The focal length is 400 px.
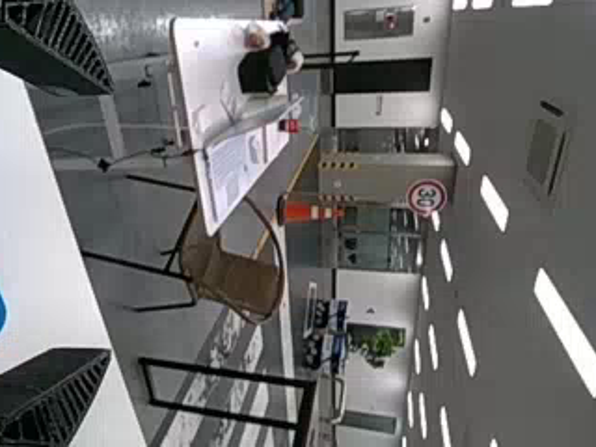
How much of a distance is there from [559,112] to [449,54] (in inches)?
233.77

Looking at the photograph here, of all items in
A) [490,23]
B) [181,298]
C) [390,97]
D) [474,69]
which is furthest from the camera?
[390,97]

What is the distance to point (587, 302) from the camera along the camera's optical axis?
3104mm

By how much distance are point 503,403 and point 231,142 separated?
488.2 centimetres

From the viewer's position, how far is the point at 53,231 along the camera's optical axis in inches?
20.28

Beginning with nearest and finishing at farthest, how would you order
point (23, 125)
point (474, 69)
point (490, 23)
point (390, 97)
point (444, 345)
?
point (23, 125)
point (490, 23)
point (474, 69)
point (444, 345)
point (390, 97)

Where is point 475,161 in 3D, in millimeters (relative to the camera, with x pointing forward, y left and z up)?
(6449, -2728, 967)

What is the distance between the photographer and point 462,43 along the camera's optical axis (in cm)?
765.9

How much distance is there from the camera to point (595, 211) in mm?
3066

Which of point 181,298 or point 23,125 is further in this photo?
point 181,298

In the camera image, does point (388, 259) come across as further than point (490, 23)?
Yes

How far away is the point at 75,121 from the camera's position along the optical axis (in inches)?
61.59

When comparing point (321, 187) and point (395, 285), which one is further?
point (395, 285)

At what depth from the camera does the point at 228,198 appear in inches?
51.57

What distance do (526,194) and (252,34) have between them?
3.880m

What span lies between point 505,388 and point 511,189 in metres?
2.260

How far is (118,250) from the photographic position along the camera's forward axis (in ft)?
6.237

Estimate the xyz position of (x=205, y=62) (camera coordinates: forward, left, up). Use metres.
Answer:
(1.123, 0.263, 0.459)

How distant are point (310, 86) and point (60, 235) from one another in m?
7.691

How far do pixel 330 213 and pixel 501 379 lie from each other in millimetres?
2771

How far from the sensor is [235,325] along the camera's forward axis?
369.8cm

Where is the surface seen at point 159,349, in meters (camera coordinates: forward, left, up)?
(2.335, 0.828, -0.750)

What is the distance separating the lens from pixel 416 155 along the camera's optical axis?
8.384 metres
